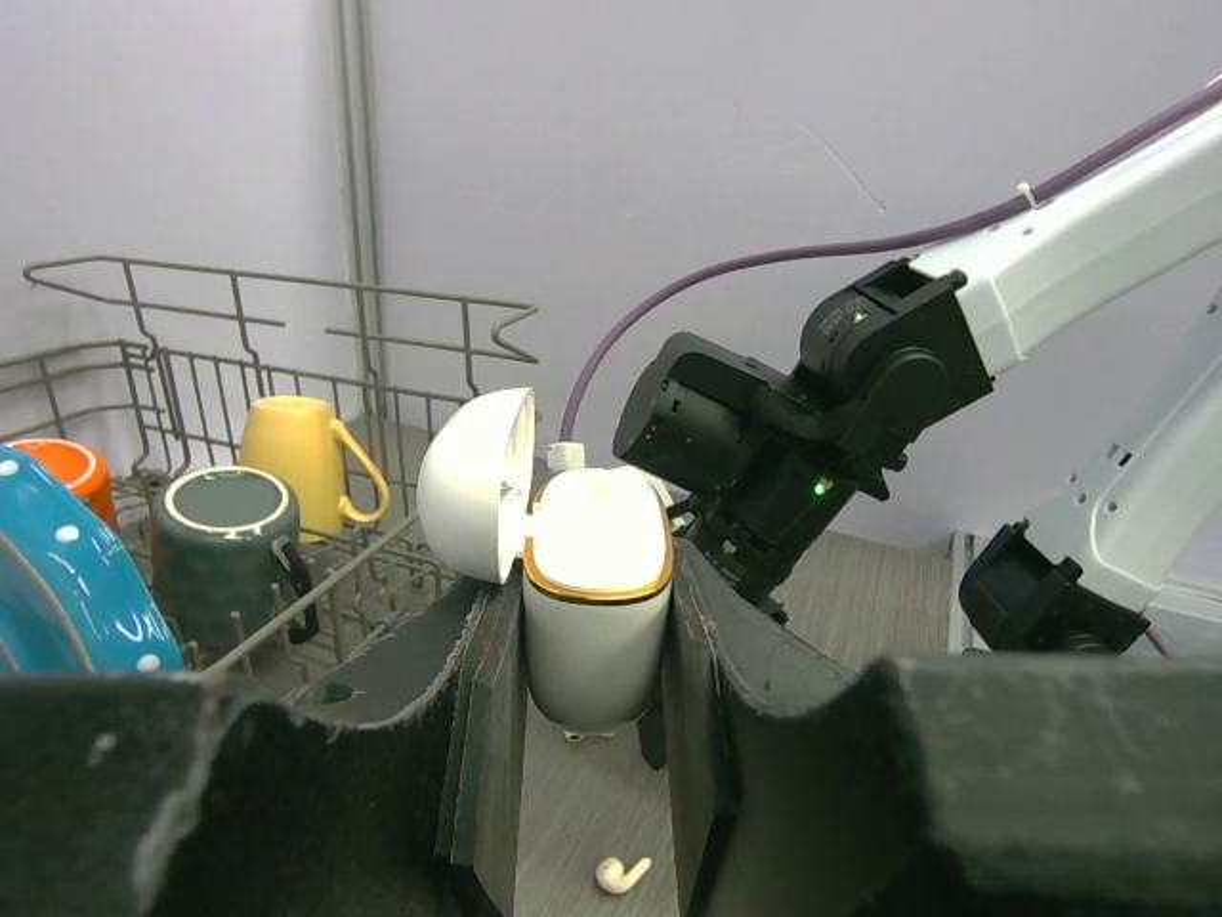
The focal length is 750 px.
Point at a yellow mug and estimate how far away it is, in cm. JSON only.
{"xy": [294, 438], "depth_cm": 55.5}
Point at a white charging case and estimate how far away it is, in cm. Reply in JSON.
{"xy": [596, 545], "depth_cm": 11.3}
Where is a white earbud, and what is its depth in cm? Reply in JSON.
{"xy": [613, 879], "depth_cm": 37.7}
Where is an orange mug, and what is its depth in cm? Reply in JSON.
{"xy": [79, 467], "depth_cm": 52.0}
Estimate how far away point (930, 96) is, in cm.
63.3
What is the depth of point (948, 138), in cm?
63.9
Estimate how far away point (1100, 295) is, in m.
0.336
